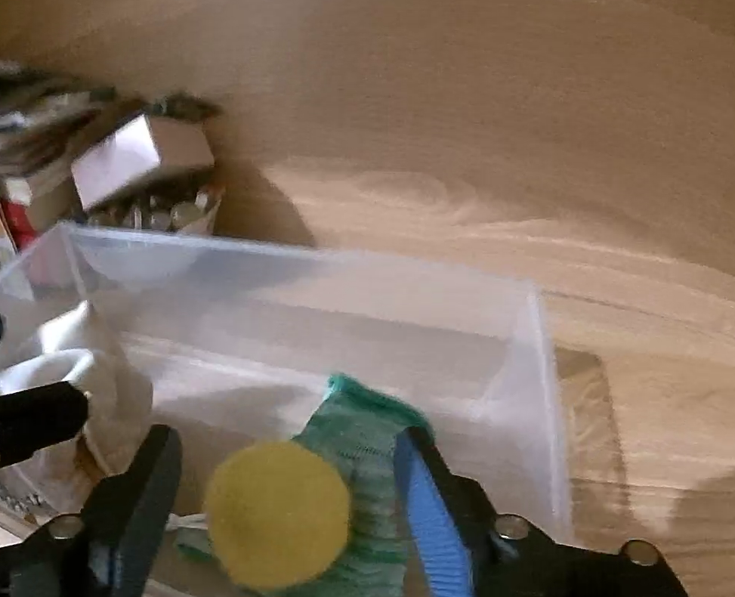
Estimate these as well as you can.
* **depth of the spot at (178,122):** 277 millimetres
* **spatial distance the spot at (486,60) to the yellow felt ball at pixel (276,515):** 262 millimetres
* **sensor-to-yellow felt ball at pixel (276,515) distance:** 133 millimetres
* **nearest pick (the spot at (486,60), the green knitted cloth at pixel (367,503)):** The green knitted cloth at pixel (367,503)
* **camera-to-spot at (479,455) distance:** 216 millimetres
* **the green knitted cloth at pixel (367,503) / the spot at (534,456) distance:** 61 millimetres
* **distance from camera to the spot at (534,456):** 144 millimetres
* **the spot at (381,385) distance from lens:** 249 millimetres
